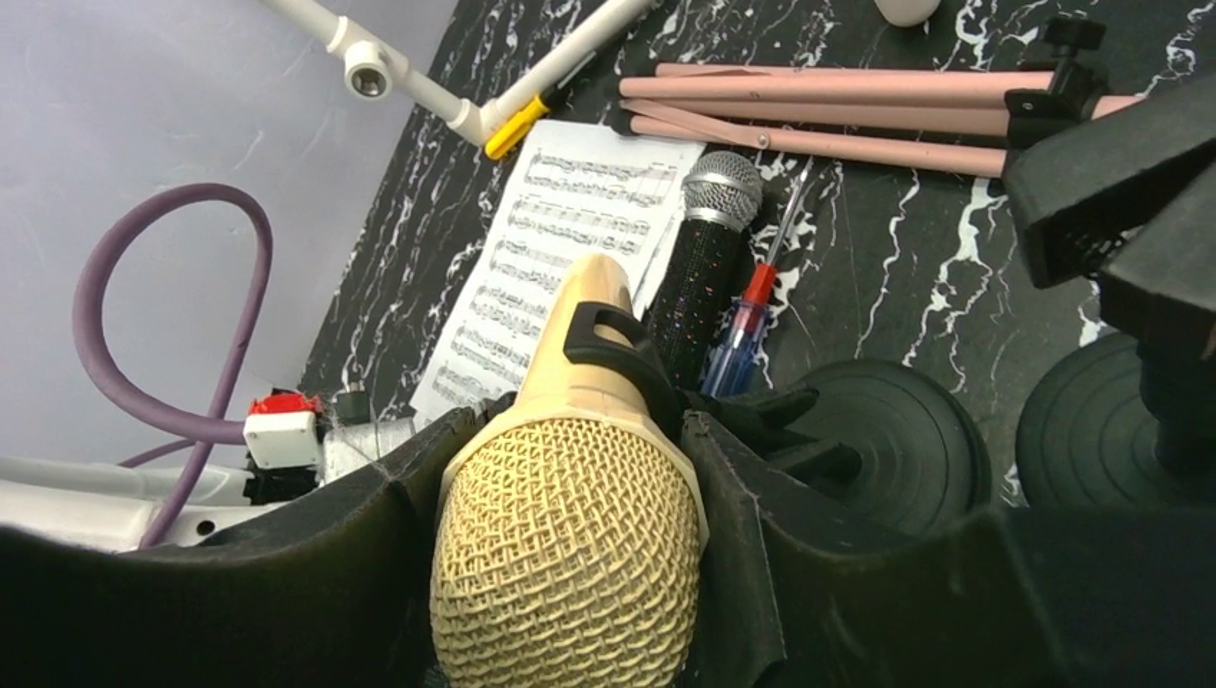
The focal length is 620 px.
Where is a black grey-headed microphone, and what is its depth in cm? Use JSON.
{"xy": [723, 192], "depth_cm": 37.9}
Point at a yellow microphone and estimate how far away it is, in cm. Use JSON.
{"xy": [571, 512], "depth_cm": 10.0}
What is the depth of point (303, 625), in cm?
6.3
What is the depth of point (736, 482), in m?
0.097
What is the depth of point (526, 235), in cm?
55.7
